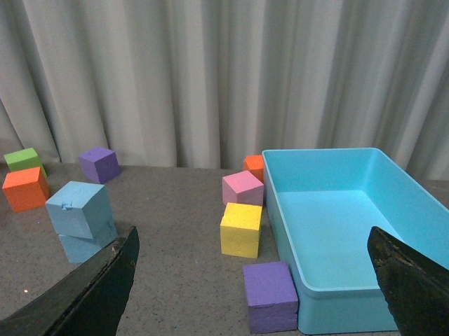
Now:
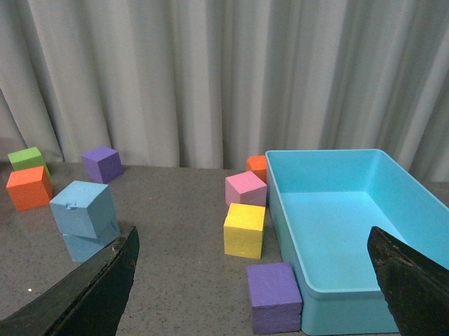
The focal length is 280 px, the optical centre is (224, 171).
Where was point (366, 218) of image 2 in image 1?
[363, 217]
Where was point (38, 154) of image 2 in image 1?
[35, 155]
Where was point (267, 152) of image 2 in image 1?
[264, 152]
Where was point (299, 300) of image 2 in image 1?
[295, 299]
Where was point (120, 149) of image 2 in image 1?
[117, 149]
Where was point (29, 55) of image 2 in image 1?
[25, 56]
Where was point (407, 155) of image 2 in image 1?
[405, 154]
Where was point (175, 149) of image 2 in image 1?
[172, 149]
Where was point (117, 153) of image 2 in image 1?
[114, 153]
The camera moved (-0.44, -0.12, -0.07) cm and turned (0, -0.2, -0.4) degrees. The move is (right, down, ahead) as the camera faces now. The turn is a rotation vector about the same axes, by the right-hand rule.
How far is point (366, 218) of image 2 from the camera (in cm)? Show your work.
Match in image 1: (363, 217)
Lens distortion: small
With the camera's turn undone = (363, 217) rotated by (0, 0.2, 0.4) degrees = (364, 218)
Disparity in x = 364 - 366 = -2 px, too small to triangulate
Depth by eye ≈ 53.0 cm
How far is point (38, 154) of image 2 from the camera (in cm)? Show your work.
Match in image 1: (35, 155)
Lens distortion: small
With the camera's turn undone = (35, 155) rotated by (0, 0.2, 0.4) degrees = (37, 154)
Disparity in x = 37 - 38 = -1 px, too small to triangulate
Depth by eye ≈ 64.7 cm
